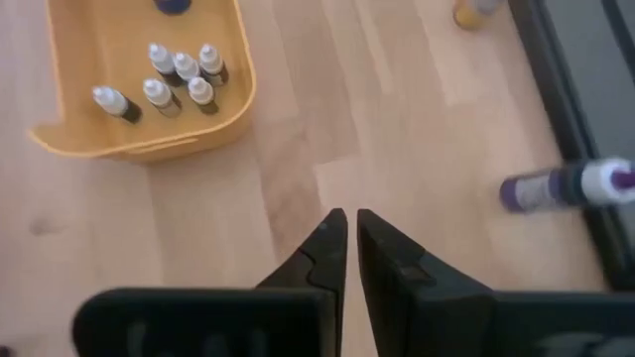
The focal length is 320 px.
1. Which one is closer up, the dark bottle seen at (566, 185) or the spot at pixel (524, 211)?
the dark bottle seen at (566, 185)
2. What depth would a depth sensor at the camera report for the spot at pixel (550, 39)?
314 millimeters
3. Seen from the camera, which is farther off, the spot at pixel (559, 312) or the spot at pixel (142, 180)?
the spot at pixel (142, 180)
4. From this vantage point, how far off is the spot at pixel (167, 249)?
264 millimeters
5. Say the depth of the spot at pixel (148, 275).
259 millimeters
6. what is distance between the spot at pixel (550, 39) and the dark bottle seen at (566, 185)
172 millimeters
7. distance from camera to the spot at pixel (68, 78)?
244 millimeters
